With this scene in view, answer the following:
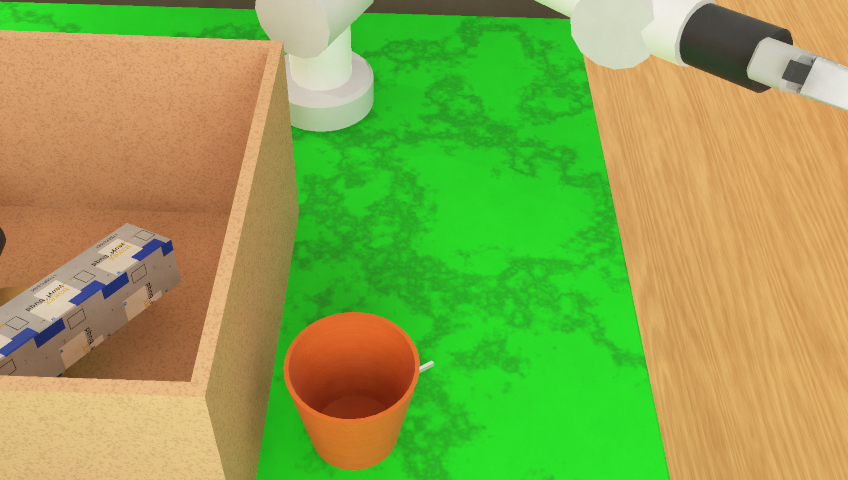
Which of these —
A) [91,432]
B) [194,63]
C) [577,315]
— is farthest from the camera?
[577,315]

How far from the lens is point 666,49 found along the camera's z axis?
0.722m

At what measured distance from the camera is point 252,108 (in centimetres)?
67.5

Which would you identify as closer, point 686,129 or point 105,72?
point 105,72

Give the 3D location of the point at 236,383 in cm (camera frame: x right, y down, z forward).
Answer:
(-10.6, 8.1, 51.3)

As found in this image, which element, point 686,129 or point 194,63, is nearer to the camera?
point 194,63

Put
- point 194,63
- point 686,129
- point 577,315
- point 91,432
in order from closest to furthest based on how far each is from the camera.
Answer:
1. point 91,432
2. point 194,63
3. point 577,315
4. point 686,129

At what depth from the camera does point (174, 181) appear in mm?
730

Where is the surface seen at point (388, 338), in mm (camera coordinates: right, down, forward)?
(-23, 65, 593)

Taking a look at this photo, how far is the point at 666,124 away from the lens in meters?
2.069

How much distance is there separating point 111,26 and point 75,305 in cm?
46.3

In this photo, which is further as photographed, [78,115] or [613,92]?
[613,92]

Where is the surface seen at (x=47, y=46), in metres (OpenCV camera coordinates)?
(-0.266, -0.137, 0.638)

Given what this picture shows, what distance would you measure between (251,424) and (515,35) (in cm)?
55.3

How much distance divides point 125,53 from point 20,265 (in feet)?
0.645

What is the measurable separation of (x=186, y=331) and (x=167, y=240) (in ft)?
0.246

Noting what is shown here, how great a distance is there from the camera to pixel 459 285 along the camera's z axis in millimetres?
713

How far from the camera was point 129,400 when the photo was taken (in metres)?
0.437

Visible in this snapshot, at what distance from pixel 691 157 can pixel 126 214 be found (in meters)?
1.505

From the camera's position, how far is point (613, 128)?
80.81 inches

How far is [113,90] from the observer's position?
0.665 meters

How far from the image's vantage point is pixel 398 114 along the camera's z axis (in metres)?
0.859

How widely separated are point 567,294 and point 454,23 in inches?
15.23
